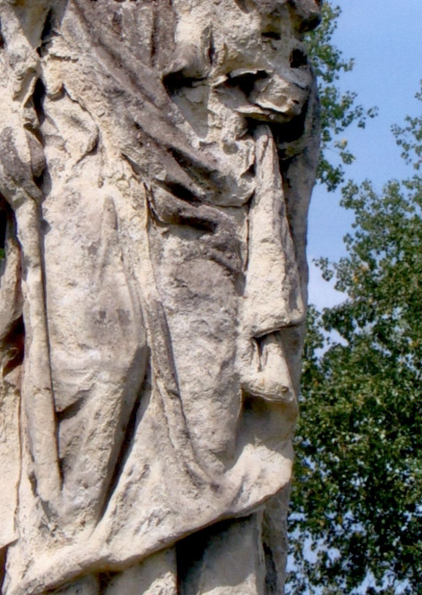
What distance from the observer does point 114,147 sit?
647 cm

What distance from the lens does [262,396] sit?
248 inches

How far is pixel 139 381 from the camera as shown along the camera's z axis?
621 centimetres

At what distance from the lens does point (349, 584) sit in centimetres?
2146

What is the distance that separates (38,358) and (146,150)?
0.88 meters

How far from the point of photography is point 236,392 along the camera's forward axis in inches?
247

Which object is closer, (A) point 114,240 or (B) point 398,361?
(A) point 114,240

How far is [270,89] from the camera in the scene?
6.63 meters

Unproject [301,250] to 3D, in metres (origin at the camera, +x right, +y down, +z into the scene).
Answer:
(0.36, -0.19, 6.84)

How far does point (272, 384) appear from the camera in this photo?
248 inches

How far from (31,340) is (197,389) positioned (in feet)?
2.08

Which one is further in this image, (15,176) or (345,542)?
(345,542)

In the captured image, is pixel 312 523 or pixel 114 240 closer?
pixel 114 240

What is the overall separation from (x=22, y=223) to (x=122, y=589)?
4.58ft

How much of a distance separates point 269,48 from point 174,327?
119cm

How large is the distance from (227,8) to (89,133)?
29.0 inches

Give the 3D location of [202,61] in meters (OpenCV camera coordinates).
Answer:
(-0.03, -0.91, 6.58)

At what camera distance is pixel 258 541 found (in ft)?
20.6

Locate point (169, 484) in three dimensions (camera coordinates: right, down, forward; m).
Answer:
(-0.15, 0.66, 6.08)

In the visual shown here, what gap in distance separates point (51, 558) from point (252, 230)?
57.0 inches

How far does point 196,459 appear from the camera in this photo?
6121 millimetres
